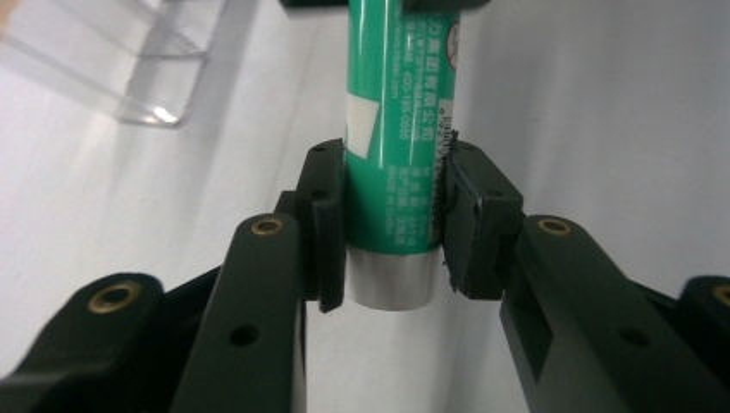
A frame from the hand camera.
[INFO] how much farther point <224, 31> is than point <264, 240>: 5.3 inches.
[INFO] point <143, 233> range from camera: 7.5 inches.
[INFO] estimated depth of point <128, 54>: 9.2 inches.
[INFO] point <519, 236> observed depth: 3.1 inches.
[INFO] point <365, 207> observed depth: 3.7 inches.
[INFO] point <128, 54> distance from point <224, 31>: 2.9 inches.
